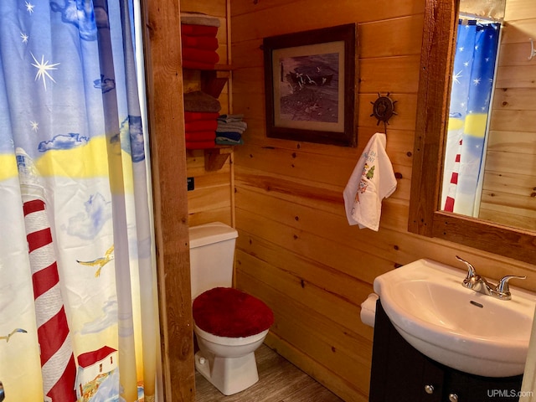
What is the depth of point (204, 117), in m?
2.334
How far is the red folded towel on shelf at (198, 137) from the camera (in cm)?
236.3
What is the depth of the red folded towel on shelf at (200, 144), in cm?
238.7
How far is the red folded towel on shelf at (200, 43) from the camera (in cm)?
227.1
